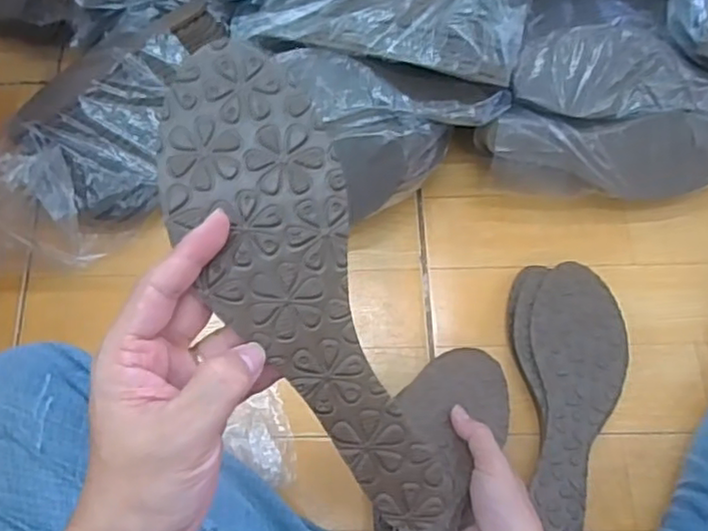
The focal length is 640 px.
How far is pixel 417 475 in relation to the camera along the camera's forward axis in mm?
288

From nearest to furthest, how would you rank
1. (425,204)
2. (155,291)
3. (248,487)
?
(155,291) → (248,487) → (425,204)

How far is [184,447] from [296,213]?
109 millimetres

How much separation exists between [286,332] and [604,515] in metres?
0.42

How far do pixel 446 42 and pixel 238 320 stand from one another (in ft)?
1.22

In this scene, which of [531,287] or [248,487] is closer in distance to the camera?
[248,487]

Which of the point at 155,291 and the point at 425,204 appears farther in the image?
the point at 425,204

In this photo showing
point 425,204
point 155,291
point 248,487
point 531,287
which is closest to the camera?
point 155,291

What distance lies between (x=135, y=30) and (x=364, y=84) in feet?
0.85

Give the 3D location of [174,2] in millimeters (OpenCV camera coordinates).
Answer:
(-189, -275, 660)

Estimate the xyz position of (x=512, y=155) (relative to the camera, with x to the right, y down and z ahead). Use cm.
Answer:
(14.6, -10.3, 62.1)

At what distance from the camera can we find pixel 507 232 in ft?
2.19

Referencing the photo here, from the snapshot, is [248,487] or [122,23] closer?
[248,487]

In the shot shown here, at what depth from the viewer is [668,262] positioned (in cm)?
65.3

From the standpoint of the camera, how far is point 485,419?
1.714 feet

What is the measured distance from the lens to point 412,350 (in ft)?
2.00

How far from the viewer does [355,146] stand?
0.58m

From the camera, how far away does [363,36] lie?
1.848 ft

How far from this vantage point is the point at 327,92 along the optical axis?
1.918ft

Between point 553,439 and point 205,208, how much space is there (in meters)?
0.40

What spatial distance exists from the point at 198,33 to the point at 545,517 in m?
0.54

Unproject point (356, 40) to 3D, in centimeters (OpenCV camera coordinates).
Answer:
(0.0, -19.6, 56.5)

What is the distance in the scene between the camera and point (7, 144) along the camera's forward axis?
62.0 cm
